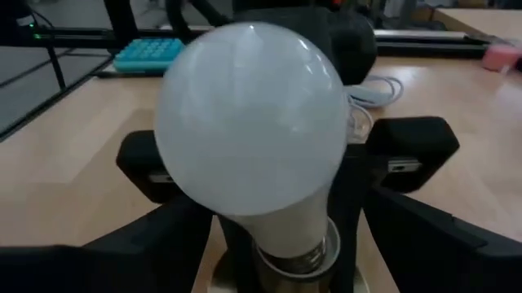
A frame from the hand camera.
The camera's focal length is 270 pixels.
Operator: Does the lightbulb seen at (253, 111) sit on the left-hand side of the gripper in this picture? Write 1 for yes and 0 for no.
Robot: 1
